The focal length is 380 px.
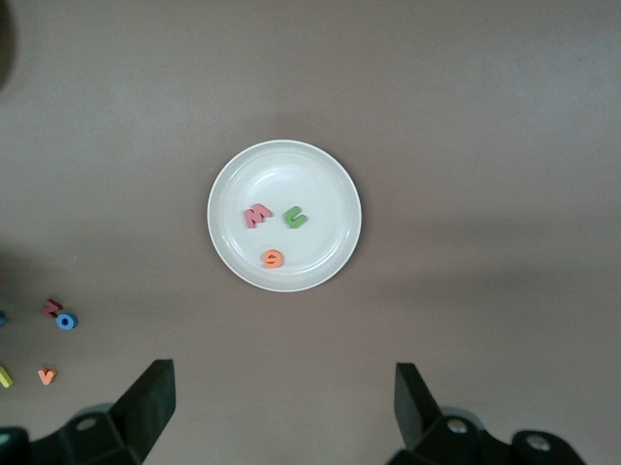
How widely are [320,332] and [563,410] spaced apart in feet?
1.244

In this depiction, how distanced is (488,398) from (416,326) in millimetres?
160

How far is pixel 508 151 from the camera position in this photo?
1.571ft

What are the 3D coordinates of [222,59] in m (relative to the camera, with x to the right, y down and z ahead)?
(-0.113, -0.220, 0.469)

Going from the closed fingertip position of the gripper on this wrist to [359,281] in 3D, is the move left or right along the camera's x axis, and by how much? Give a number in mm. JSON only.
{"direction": "right", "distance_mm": 75}

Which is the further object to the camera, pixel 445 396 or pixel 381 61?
pixel 445 396

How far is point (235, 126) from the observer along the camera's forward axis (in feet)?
1.593

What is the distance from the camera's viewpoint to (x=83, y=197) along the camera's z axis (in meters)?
0.512

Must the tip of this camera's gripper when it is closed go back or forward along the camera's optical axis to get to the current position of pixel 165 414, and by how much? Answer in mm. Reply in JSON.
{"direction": "back", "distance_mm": 22}

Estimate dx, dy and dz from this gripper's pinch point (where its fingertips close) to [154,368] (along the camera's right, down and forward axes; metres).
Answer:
(-0.048, -0.010, -0.025)

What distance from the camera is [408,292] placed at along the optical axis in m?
0.523

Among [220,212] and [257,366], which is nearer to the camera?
[220,212]

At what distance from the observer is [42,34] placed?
471mm

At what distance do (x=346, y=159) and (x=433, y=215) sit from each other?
137mm

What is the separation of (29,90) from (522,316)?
0.731 meters

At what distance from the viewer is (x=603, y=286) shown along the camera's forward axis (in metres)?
0.510

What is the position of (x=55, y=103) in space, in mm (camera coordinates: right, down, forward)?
(-337, -172, 488)

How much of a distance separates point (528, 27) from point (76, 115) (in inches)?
22.87

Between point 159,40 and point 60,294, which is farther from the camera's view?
point 60,294

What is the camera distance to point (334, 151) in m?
0.487

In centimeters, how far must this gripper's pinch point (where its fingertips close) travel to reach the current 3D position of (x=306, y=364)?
41.0

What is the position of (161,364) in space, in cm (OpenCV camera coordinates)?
(-5.7, 5.0, 14.2)

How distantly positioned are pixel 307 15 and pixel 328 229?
267 millimetres

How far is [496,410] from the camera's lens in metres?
0.555

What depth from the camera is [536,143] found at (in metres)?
0.476
